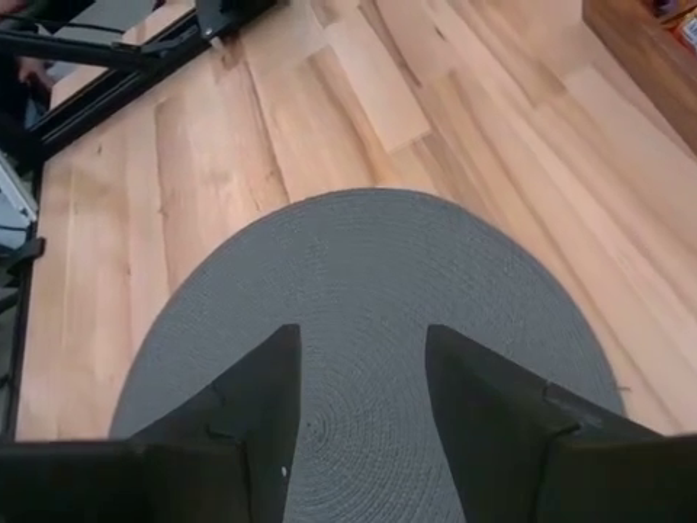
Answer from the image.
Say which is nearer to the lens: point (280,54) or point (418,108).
Point (418,108).
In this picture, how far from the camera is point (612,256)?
28.9 cm.
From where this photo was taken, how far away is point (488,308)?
30.3 cm.
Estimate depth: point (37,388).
44.3 cm.
